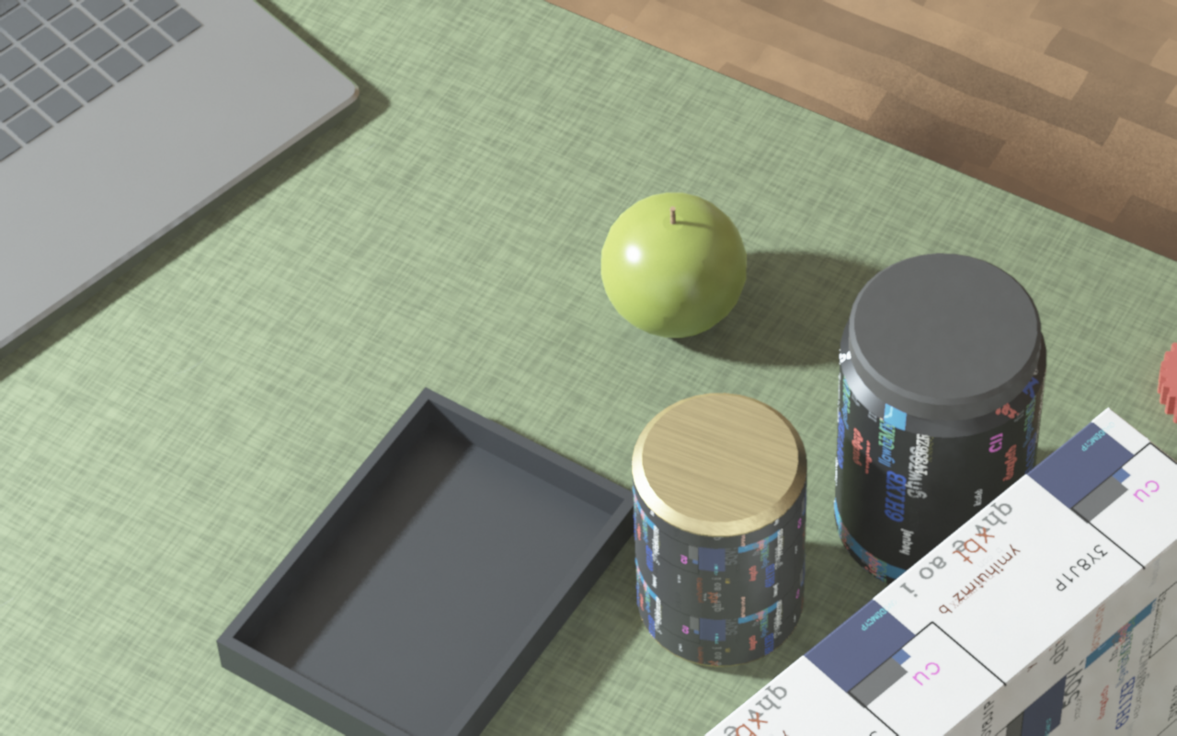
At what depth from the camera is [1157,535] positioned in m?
1.307

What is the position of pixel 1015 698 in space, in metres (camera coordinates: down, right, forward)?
(0.115, 0.148, 1.287)

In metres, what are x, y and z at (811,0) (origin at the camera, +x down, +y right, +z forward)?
(-0.275, 0.167, 2.778)

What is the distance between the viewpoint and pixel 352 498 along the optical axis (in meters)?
1.672

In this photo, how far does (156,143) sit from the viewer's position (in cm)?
180.8

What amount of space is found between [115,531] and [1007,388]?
1.378ft

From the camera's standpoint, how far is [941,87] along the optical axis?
8.930 feet

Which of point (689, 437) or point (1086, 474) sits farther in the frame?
point (689, 437)

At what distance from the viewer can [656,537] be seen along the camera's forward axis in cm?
156.8

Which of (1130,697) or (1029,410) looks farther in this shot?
(1029,410)

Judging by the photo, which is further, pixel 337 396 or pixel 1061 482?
pixel 337 396

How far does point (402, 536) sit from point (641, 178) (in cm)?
23.7

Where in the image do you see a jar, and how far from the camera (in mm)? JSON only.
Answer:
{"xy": [933, 405], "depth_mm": 1538}

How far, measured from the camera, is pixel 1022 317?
1.561 m

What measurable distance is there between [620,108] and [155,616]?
36.1 centimetres

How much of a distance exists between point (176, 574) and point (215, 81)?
0.933ft

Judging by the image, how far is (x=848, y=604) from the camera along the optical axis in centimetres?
164.9

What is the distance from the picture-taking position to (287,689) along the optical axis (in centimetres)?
161.6
